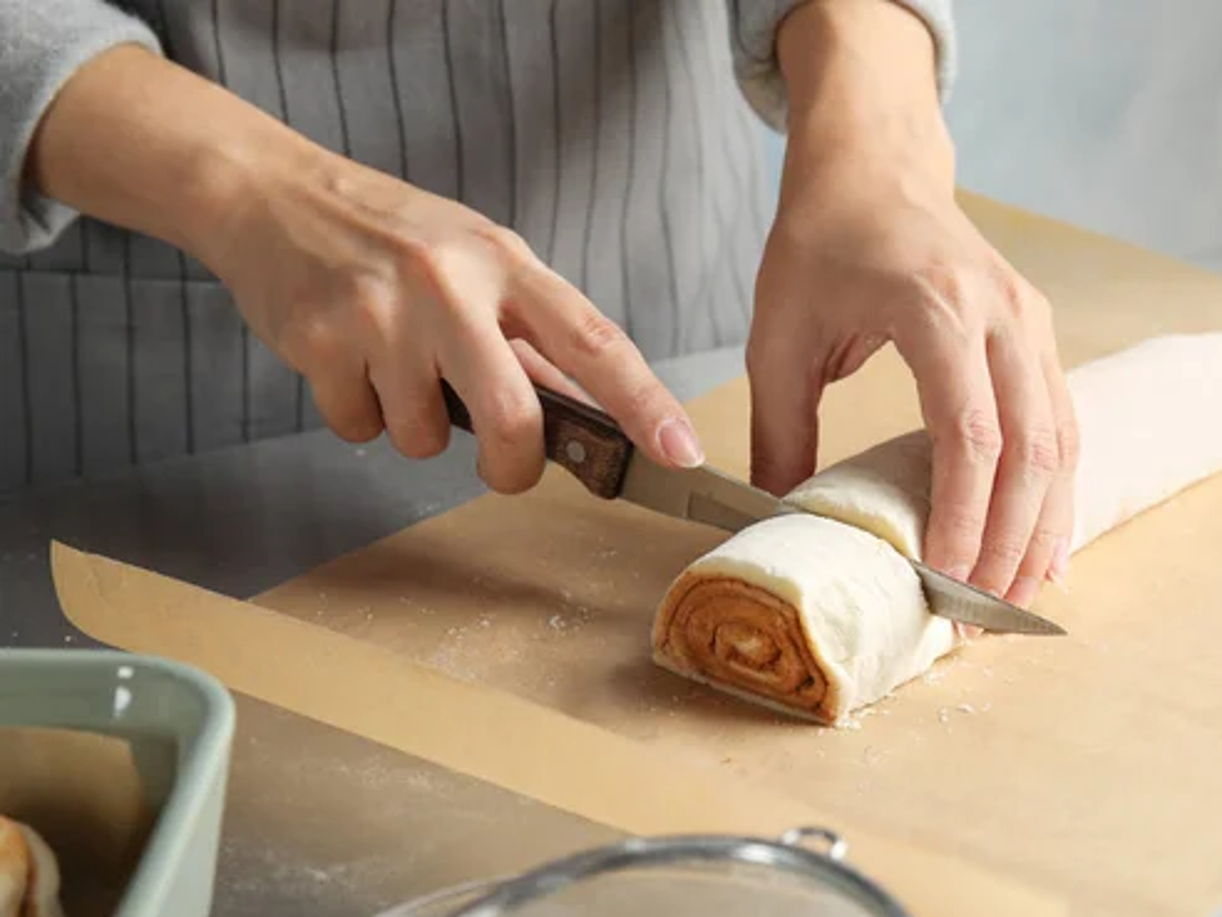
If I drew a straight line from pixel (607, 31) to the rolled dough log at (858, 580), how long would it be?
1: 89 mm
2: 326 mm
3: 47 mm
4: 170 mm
2
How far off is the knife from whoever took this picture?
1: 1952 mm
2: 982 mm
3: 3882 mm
2
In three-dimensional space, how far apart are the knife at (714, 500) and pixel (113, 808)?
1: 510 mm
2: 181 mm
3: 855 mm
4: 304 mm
4
